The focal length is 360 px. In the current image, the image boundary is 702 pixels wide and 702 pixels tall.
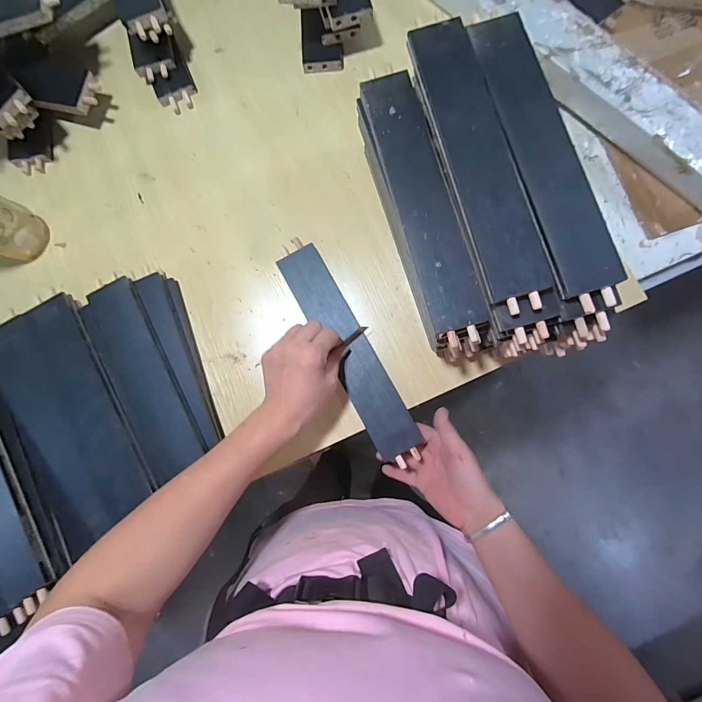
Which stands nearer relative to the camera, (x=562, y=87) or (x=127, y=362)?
(x=127, y=362)

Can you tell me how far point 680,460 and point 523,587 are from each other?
4.546 feet

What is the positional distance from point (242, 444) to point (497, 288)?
28.1 cm

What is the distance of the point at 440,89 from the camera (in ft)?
1.13

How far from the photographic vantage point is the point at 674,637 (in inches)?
46.33

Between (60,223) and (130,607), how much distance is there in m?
0.51

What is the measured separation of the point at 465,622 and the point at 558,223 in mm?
371

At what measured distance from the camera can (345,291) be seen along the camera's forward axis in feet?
1.55

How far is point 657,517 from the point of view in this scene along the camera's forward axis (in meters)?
1.25

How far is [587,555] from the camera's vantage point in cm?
120.8

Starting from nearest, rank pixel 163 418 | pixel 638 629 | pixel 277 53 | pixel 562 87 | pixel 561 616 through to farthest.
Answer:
pixel 561 616
pixel 163 418
pixel 562 87
pixel 277 53
pixel 638 629

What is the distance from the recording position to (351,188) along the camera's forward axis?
1.616 feet

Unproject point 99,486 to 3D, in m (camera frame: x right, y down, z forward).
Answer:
(-0.280, 0.151, 0.399)

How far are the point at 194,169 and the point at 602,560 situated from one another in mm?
1618

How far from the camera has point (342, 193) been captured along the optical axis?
0.49 m

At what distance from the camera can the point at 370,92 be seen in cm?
38.9

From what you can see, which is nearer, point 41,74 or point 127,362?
point 127,362

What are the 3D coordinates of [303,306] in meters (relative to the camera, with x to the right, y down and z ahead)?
(-0.061, -0.056, 0.455)

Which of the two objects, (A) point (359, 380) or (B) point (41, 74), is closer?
(A) point (359, 380)

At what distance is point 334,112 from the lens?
505 millimetres

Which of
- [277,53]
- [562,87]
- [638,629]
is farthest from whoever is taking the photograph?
[638,629]

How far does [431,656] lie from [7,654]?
259 mm

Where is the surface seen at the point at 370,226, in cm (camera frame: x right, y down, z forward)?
(2.7, -16.7, 48.2)
